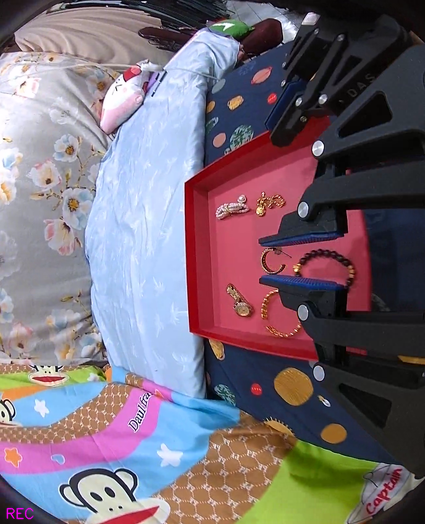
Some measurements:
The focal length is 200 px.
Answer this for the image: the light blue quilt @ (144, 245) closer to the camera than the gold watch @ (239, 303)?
no
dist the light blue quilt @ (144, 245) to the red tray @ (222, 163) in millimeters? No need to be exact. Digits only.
282
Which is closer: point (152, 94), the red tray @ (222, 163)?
red tray @ (222, 163)
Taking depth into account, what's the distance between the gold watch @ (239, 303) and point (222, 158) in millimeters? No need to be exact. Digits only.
196
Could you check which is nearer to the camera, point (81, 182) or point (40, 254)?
point (40, 254)
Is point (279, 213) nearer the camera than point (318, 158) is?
no
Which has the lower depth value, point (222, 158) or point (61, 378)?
point (222, 158)
